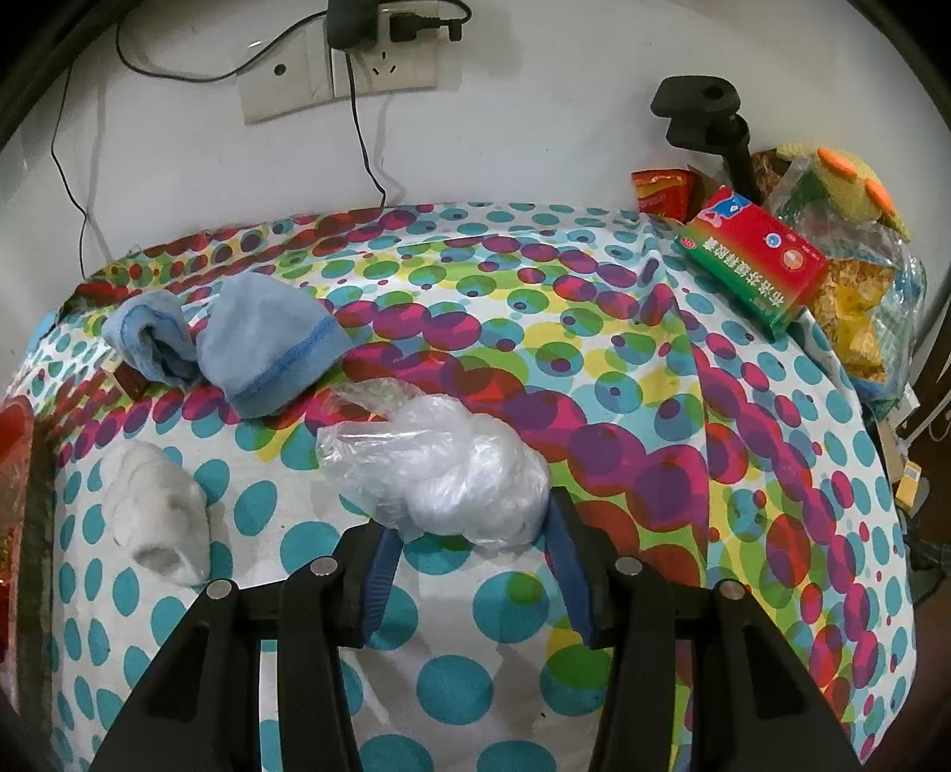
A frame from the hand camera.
How far away does the plastic bag seen at (444,470) sit from the point where this was shot (meters)? Answer in JSON.
Answer:
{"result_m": 0.097}
How distant is the red-green medicine box seen at (764,261) from the plastic bag seen at (444,470) (meters)? Answer in JSON.
Answer:
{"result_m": 0.248}
How far is the polka-dot cloth seen at (721,451) from where the picture was taken (meters)? Answer in JSON.
Answer:
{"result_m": 0.137}
How long is the plastic bag seen at (444,470) please (meters)? Answer in JSON.
Answer:
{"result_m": 0.069}
